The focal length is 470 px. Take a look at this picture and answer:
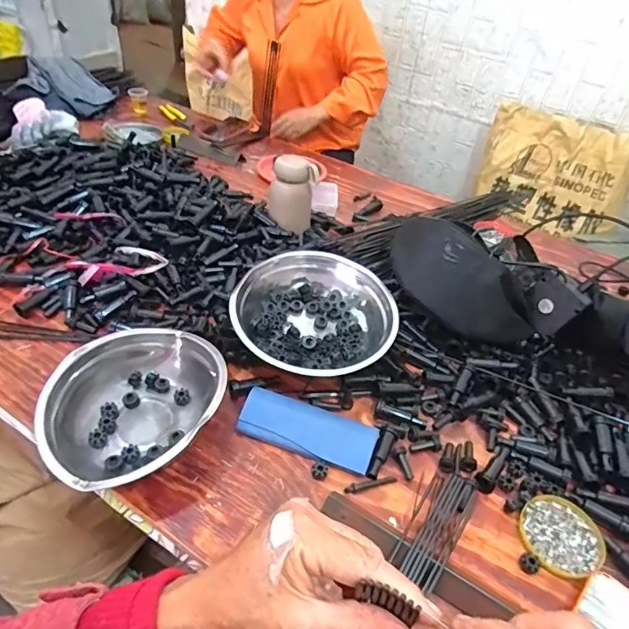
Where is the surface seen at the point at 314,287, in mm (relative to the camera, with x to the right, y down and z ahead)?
(0, -43, 734)

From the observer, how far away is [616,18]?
4.540 ft

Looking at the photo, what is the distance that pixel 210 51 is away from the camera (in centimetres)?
141.9

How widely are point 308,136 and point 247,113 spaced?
2.527 feet

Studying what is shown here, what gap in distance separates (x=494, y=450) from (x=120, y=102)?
1.301m

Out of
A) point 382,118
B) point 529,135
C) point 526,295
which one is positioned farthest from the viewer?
point 382,118

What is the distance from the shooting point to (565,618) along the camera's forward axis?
0.780 feet

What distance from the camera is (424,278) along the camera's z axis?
698 millimetres

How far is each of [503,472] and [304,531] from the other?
0.378 meters

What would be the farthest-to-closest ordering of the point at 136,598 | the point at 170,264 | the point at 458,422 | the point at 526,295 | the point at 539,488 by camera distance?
the point at 170,264 > the point at 526,295 > the point at 458,422 > the point at 539,488 > the point at 136,598

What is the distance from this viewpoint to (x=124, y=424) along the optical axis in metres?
0.564

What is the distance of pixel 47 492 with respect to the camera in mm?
861

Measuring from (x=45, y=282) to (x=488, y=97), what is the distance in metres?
1.617

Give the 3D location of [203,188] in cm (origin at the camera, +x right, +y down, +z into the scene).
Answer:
(-22.2, -25.1, 94.7)

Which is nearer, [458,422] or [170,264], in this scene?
[458,422]

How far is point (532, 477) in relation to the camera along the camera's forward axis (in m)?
0.555

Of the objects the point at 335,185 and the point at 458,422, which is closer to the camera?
the point at 458,422

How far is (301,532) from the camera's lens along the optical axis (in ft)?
0.877

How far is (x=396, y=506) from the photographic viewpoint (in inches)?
20.53

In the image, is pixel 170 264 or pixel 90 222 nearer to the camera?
pixel 170 264

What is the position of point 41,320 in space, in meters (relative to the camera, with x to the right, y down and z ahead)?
(-0.393, 0.009, 0.683)

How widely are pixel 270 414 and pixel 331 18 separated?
1197mm

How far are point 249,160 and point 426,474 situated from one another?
889mm
